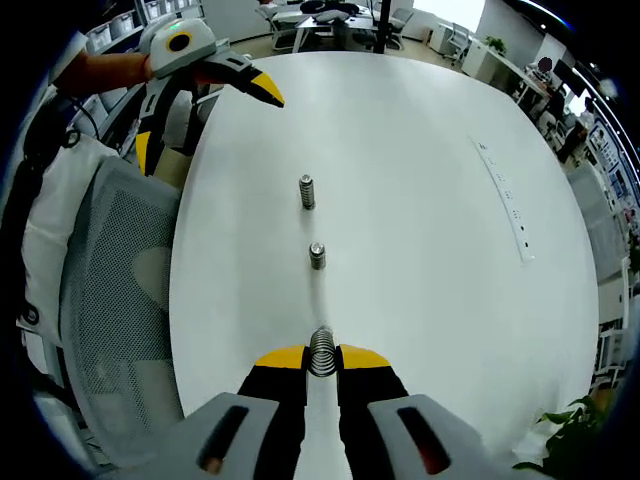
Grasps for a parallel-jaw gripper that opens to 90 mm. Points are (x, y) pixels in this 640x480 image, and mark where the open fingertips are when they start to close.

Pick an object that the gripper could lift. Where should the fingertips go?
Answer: [[300, 259], [334, 256]]

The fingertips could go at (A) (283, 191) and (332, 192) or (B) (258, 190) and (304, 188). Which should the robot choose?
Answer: A

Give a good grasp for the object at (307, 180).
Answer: [[296, 192], [319, 195]]

